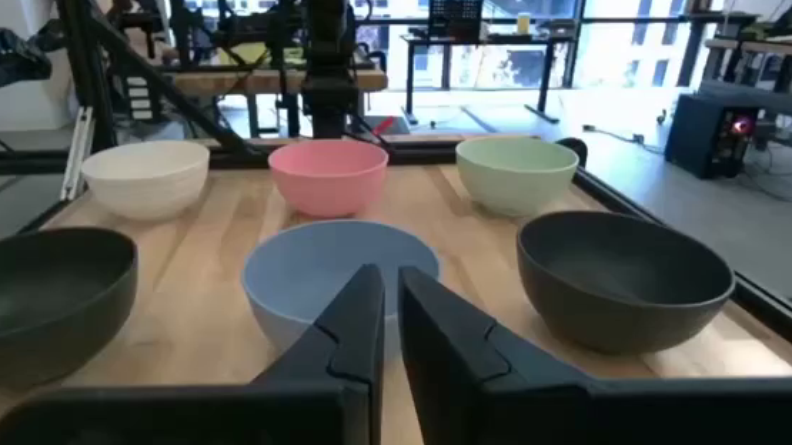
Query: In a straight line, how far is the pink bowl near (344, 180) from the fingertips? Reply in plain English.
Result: It's 42.5 cm.
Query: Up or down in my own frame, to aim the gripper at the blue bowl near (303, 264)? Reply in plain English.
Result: To aim directly at the blue bowl near (303, 264), the end effector must shift, in its own frame, down.
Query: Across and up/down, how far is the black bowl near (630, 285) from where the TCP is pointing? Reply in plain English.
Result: Move 22.7 cm right and 15.0 cm down to align with the black bowl near (630, 285).
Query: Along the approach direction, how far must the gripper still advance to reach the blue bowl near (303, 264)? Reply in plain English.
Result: The blue bowl near (303, 264): 25.6 cm.
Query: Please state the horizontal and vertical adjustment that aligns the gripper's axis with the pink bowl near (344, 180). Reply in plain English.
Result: The alignment correction needed for the pink bowl near (344, 180) in the gripper's own frame is 2.4 cm left and 10.4 cm down.
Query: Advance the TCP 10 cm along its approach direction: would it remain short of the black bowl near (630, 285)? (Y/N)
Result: Y
